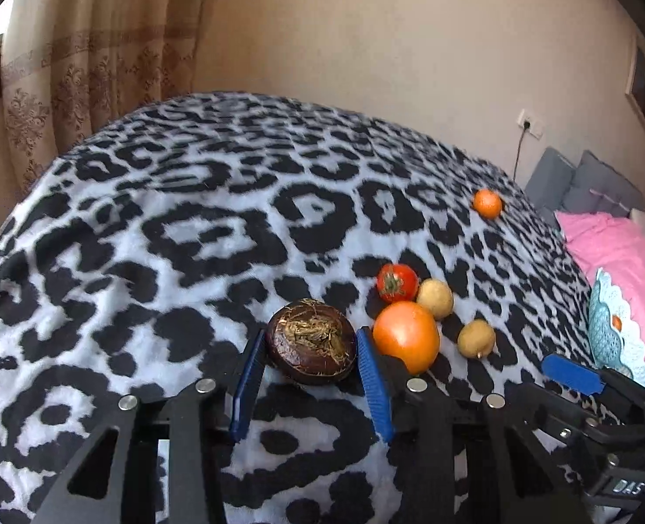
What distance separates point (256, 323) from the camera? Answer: About 0.138 metres from the camera.
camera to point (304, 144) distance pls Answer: The camera is 0.291 metres from point (304, 144).
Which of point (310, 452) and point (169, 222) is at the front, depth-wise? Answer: Point (310, 452), it seems.
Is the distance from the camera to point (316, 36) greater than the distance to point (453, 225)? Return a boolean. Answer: true
